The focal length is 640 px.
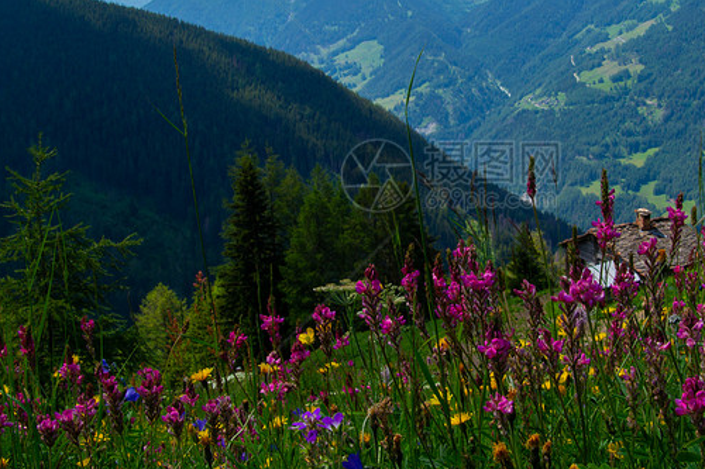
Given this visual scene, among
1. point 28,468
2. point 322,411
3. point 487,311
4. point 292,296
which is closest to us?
point 487,311

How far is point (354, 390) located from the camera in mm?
2748

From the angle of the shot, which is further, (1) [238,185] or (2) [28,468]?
(1) [238,185]

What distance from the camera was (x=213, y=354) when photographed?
2.65 metres

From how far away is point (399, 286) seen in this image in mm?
2118

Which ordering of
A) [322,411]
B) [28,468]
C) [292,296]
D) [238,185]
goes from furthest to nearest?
1. [292,296]
2. [238,185]
3. [28,468]
4. [322,411]

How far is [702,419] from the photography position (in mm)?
1209

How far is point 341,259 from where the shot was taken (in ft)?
139

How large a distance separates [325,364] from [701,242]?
1787mm

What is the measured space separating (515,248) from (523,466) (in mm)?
1257

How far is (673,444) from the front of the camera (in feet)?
3.99

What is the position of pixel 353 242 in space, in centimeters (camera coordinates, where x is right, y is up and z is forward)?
(20, -50, 4099)

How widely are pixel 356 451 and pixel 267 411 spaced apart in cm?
112

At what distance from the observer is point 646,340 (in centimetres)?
135

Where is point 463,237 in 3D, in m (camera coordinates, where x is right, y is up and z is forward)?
(0.41, -0.01, 2.31)

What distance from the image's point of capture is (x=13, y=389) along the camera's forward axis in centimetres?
310

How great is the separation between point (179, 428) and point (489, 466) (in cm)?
133

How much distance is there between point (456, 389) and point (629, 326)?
628 millimetres

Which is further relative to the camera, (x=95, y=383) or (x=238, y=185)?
(x=238, y=185)

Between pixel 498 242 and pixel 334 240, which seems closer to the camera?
pixel 498 242

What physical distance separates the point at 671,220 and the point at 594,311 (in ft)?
1.48

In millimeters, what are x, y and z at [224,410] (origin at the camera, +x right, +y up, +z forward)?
(-387, -551, 2176)

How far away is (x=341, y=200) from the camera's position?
44.1 m
